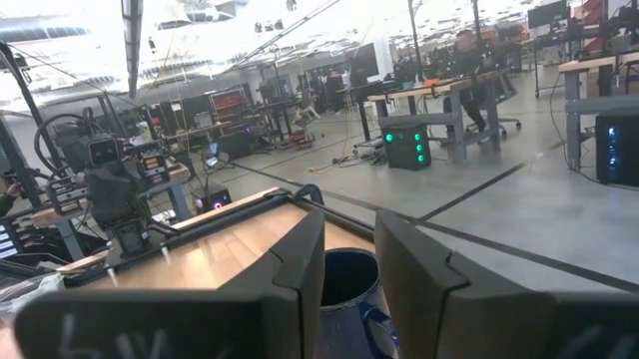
Quick check: fingertips to the black mug at (x=348, y=287), along the approach axis, how far, in centimeters? Round it. Number only. 20
in gripper frame, up/down to the black mug at (x=348, y=287), in centimeters? Round it. Number only. Positive means up. -19
